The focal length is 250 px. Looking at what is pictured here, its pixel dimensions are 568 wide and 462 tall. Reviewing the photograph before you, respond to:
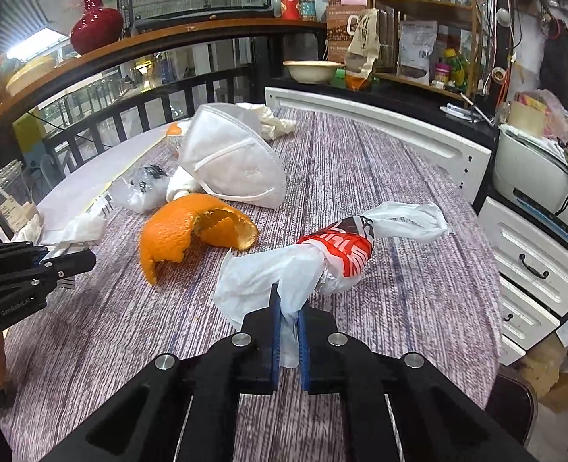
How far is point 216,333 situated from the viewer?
161 millimetres

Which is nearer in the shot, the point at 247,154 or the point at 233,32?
the point at 247,154

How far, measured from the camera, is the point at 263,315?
0.308ft

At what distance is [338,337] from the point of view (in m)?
0.081

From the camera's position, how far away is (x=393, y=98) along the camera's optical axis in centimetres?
53.5

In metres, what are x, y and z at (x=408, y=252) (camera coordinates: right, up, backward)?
(0.113, -0.020, -0.205)

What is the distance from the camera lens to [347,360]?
2.72 inches

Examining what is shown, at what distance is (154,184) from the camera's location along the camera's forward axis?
0.807ft

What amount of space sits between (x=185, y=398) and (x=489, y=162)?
2.070 feet

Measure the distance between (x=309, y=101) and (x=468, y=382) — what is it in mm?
795

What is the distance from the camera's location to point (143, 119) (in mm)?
1085

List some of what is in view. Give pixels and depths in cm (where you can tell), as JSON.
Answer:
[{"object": "purple striped cloth", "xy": [368, 163], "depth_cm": 33.2}, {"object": "white face mask", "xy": [231, 168], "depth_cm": 22.0}, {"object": "red label", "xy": [328, 248], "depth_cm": 11.8}, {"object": "printer", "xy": [549, 192]}]

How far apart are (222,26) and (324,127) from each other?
575mm

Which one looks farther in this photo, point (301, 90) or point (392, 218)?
point (301, 90)

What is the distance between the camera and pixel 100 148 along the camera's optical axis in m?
1.001

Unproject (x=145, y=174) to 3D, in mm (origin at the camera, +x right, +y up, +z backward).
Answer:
(-157, 64, -245)

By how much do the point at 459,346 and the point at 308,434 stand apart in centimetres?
12.2

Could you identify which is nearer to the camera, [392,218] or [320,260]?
[320,260]
